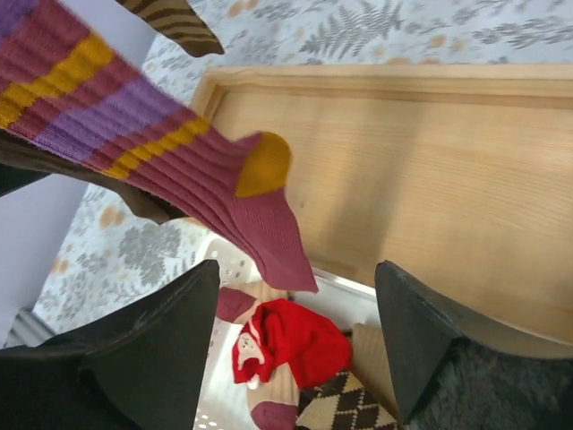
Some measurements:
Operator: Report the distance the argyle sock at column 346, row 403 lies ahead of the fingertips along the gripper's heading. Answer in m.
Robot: 0.008 meters or so.
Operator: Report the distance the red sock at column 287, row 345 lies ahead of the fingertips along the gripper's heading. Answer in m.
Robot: 0.073 meters or so.
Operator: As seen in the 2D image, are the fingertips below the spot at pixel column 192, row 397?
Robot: No.
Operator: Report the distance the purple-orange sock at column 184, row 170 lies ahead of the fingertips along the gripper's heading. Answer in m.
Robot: 0.070 meters or so.
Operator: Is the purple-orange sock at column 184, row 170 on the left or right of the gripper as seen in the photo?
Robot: Going by the photo, left.
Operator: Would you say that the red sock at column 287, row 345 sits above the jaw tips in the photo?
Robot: No.
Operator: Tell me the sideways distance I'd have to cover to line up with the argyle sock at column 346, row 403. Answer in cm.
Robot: 4.1 centimeters to the right, more or less.
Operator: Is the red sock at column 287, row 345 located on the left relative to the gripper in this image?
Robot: Yes.
